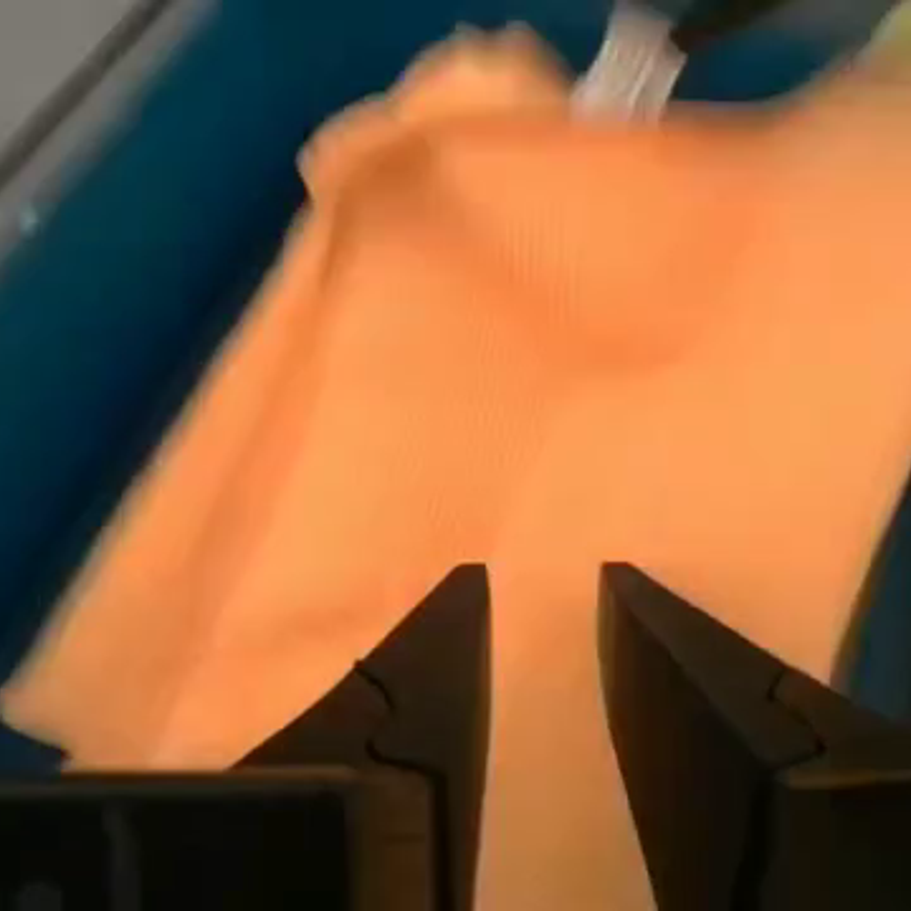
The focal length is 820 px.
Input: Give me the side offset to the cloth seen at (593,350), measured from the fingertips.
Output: The horizontal offset in the image from the tool tip to the cloth seen at (593,350) is 1.3 centimeters right.
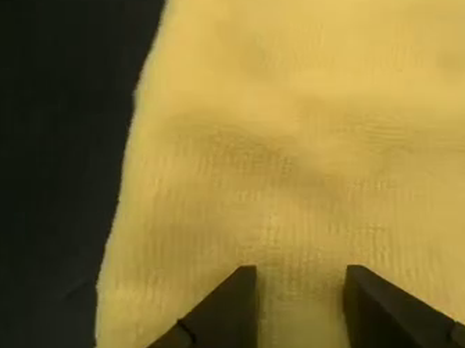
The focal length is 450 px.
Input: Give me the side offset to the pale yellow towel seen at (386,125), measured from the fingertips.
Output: The horizontal offset in the image from the tool tip to the pale yellow towel seen at (386,125) is 2.5 centimeters right.
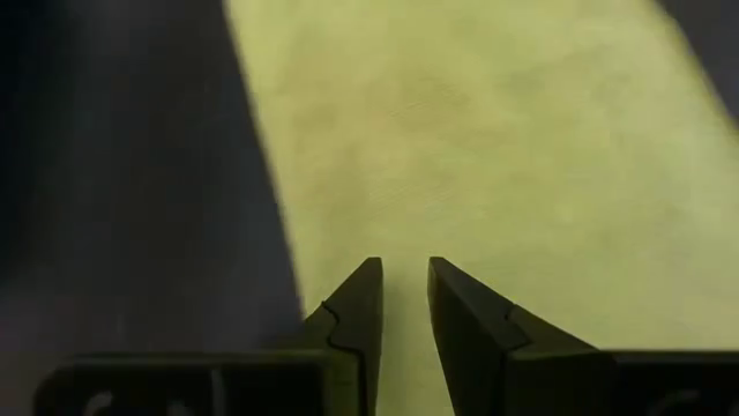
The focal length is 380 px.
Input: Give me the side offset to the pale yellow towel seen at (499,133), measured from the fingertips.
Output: The horizontal offset in the image from the tool tip to the pale yellow towel seen at (499,133) is 3.7 centimeters right.
